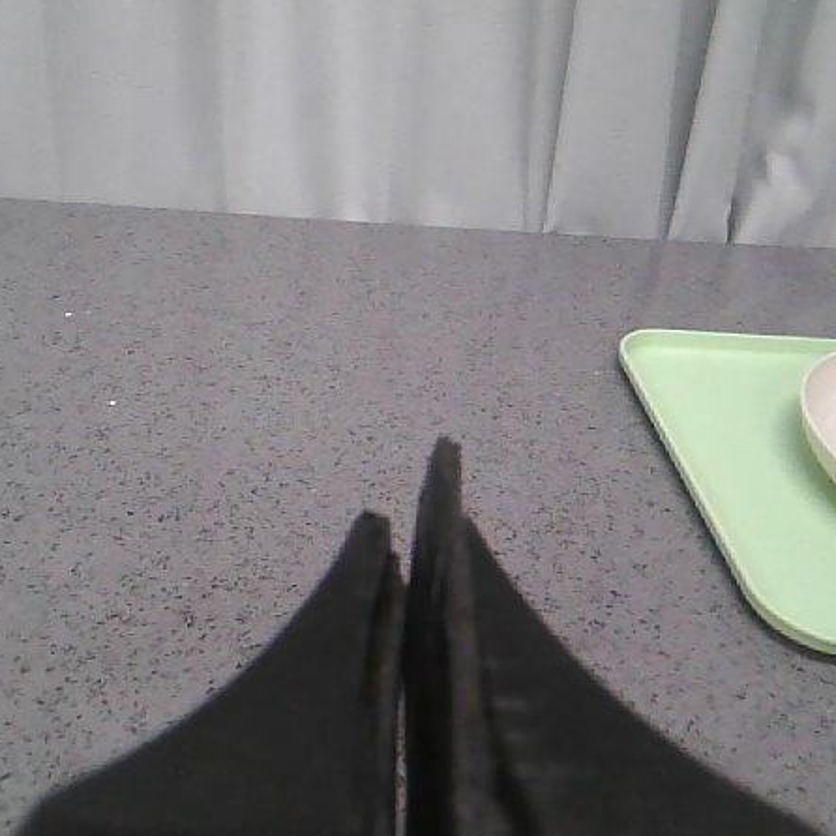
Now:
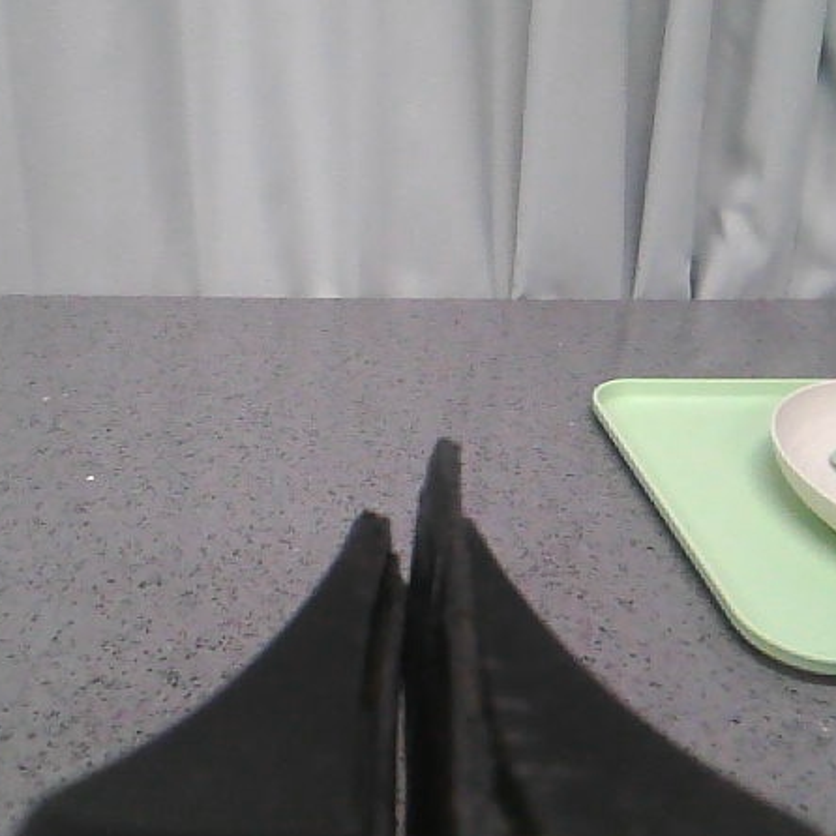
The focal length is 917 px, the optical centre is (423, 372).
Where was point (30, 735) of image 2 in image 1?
[49, 669]
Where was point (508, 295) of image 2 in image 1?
[540, 228]
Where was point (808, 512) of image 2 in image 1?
[830, 482]
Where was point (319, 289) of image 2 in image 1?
[347, 212]
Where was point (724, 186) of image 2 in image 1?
[773, 128]
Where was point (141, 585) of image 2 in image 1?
[160, 519]
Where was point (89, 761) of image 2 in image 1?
[103, 701]
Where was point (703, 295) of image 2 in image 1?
[740, 239]
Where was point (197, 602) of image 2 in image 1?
[215, 540]
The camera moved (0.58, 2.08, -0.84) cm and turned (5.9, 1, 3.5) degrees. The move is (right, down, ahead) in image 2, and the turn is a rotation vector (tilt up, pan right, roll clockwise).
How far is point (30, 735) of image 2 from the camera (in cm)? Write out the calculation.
Match in image 1: (49, 669)
Lens distortion: small
Corrected for the turn = (49, 669) rotated by (-5.9, -1, -3.5) degrees = (37, 804)
Parallax in y = 804 - 735 = 69 px
Pixels from centre = 804 - 372 = 432 px
Depth = (focal length × move down - pixels from centre × move ahead) / parallax = (917 × 2.08 - 432 × (-0.84)) / 69 = (1907.36 - (-362.88)) / 69 = 2270.24 / 69 = 32.9 cm
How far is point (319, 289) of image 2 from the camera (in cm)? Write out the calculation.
Match in image 1: (347, 212)
Lens distortion: small
Corrected for the turn = (347, 212) rotated by (-5.9, -1, -3.5) degrees = (325, 313)
Parallax in y = 313 - 289 = 24 px
Pixels from centre = 313 - 372 = -59 px
Depth = (focal length × move down - pixels from centre × move ahead) / parallax = (917 × 2.08 - (-59) × (-0.84)) / 24 = (1907.36 - 49.56) / 24 = 1857.8 / 24 = 77.4 cm
